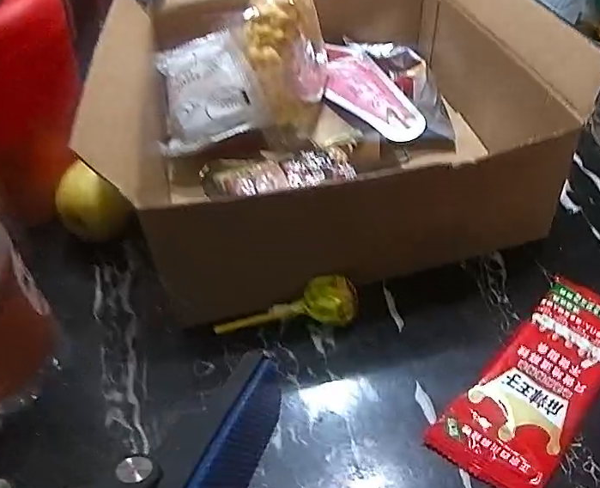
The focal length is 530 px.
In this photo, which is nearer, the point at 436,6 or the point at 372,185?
the point at 372,185

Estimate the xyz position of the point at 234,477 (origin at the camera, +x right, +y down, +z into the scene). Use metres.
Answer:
(-0.015, 0.045, 0.095)

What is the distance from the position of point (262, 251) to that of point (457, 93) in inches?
9.43

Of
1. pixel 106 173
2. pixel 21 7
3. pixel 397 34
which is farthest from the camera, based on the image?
pixel 397 34

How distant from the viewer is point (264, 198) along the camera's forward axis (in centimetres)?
22.7

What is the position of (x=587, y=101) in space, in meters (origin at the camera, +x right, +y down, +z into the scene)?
(0.154, -0.078, 0.248)

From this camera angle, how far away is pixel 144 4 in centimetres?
37.4

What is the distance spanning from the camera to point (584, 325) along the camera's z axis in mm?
251

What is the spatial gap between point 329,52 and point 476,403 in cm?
28.8

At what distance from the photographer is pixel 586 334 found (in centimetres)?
24.7

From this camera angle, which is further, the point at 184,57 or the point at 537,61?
the point at 184,57

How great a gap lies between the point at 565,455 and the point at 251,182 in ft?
0.71

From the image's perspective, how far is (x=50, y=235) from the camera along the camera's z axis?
345 millimetres

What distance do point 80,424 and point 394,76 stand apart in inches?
11.90

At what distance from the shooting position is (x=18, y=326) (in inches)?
9.38

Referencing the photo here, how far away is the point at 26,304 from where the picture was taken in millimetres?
246

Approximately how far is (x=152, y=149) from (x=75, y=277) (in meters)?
0.10

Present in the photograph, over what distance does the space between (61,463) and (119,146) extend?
0.16m

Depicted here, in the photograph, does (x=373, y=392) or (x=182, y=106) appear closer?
(x=373, y=392)

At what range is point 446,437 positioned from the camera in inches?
8.88

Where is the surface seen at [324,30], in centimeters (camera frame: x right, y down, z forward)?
(1.5, -18.0, 42.3)

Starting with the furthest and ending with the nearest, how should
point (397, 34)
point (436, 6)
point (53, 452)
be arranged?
1. point (397, 34)
2. point (436, 6)
3. point (53, 452)

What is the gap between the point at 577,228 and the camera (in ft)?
1.03
